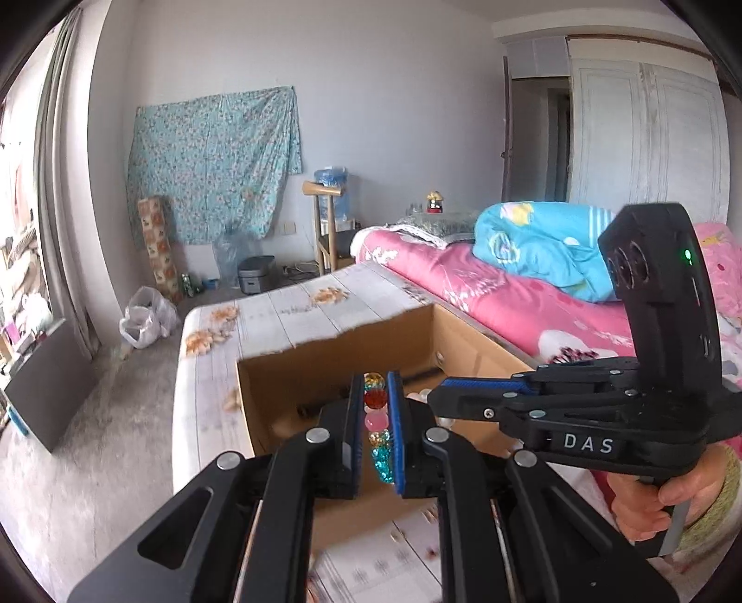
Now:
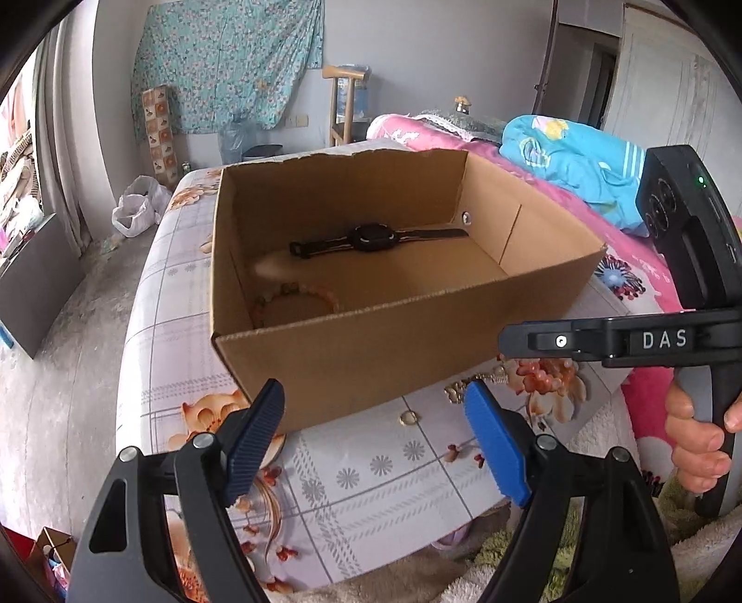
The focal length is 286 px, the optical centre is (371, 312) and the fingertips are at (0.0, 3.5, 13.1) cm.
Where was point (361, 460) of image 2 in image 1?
[368, 564]
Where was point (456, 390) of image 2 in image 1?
[430, 511]
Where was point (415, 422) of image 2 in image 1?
[402, 537]
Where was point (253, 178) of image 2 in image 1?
[262, 367]
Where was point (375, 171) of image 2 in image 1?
[358, 340]
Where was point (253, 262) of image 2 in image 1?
[270, 422]
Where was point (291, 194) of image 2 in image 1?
[293, 370]
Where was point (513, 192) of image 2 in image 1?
[472, 341]
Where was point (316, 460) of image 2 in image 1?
[338, 567]
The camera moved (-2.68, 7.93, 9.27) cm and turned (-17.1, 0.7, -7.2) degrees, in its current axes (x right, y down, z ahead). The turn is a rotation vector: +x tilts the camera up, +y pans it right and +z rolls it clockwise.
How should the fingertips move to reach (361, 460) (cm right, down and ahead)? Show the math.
In image 1: (368, 564)
Lens distortion: too large to triangulate
Estimated depth ≈ 17.0 cm
Right of the camera ≈ -0.6 cm
Down from the camera ≈ 9.7 cm
Offset = (right, down, depth) - fingertips = (-0.6, 9.7, 17.0) - (0.0, 3.5, 13.1) = (-0.6, 6.2, 3.9) cm
Would the fingertips close on that exact spot? no
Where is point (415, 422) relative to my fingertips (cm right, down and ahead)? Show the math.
In image 1: (402, 537)
Lens distortion: too large to triangulate
Estimated depth ≈ 19.1 cm
Right of the camera ≈ 3.2 cm
Down from the camera ≈ 7.8 cm
Offset = (right, down, depth) - fingertips = (3.2, 7.8, 19.1) - (0.0, 3.5, 13.1) = (3.2, 4.3, 6.0) cm
Would the fingertips close on that exact spot? no
